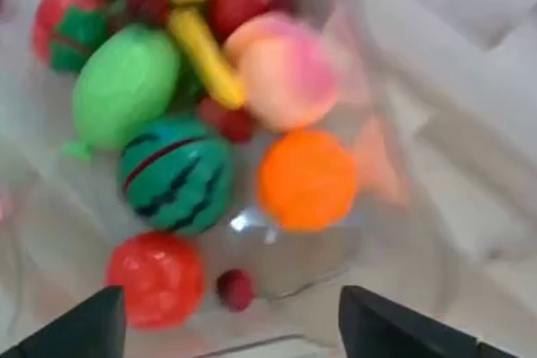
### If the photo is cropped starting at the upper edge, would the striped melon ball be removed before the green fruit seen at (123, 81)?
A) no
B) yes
A

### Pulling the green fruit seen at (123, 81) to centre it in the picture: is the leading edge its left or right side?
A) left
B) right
B

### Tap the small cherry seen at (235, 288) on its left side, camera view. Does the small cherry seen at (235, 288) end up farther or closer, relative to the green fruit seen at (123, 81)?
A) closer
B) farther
B

